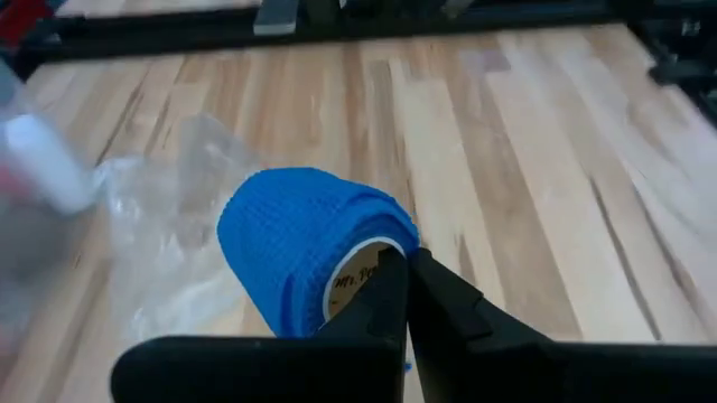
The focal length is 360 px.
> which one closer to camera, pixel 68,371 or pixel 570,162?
pixel 68,371
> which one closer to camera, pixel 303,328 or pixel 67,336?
pixel 303,328
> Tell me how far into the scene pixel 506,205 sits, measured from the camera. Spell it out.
twelve inches
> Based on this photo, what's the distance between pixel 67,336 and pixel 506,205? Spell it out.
thirteen inches
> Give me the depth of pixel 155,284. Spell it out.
eleven inches
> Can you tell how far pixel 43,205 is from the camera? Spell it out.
eleven inches
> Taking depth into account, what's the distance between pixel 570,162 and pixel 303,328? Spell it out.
twelve inches
